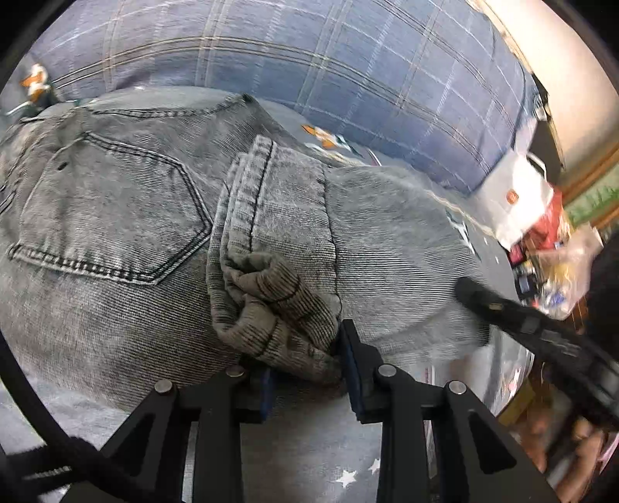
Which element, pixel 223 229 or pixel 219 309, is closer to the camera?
pixel 219 309

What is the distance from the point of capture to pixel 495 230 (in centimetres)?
44.1

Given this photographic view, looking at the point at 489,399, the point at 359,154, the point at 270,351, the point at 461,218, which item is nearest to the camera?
the point at 270,351

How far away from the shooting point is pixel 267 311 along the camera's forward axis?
0.321 ft

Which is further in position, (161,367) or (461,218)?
(461,218)

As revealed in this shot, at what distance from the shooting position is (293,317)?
0.103 metres

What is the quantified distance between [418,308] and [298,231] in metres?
0.087

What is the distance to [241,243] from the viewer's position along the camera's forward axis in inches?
4.59

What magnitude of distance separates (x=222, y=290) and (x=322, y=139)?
25.7 centimetres

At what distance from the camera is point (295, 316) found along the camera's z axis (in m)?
0.103

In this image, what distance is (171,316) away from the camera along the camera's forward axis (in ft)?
0.313

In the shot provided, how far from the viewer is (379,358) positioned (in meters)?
0.086

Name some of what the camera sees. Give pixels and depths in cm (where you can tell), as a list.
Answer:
- blue plaid pillow (348, 70): 25.9 cm
- bunched leg hems (271, 306): 10.1 cm
- white bag (518, 201)

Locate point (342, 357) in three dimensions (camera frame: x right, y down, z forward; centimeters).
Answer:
(1.5, 4.1, 9.9)

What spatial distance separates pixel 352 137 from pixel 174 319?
0.386m

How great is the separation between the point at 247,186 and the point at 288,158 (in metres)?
0.046

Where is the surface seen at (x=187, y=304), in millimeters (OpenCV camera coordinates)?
(-58, 18, 102)

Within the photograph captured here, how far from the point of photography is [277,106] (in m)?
0.280
